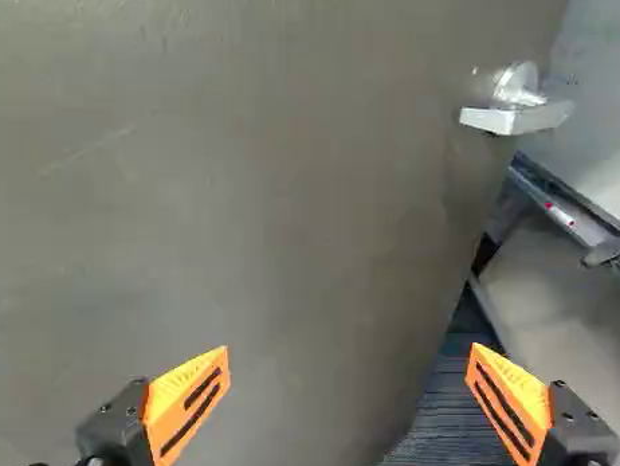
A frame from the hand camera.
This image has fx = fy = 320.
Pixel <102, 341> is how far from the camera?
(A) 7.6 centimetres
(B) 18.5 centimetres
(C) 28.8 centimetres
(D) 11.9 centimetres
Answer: (C) 28.8 centimetres
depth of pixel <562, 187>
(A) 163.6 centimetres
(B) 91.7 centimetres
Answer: (B) 91.7 centimetres
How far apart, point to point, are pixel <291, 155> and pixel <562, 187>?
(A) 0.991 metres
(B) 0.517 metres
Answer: (A) 0.991 metres
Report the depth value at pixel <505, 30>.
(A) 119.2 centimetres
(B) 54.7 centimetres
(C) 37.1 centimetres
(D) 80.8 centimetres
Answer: (C) 37.1 centimetres
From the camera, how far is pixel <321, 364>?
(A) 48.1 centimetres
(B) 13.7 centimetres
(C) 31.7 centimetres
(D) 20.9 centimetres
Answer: (A) 48.1 centimetres
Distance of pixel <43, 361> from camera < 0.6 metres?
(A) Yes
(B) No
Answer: (A) Yes
